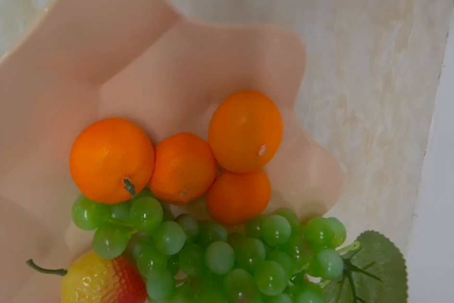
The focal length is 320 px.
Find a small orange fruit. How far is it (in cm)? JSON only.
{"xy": [247, 123], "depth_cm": 17.3}
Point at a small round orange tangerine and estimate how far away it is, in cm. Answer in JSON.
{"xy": [186, 163], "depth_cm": 18.2}
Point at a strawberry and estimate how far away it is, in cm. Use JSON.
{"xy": [103, 287], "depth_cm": 17.8}
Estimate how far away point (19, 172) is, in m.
0.16
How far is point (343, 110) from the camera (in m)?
0.32
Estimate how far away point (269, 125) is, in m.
0.18
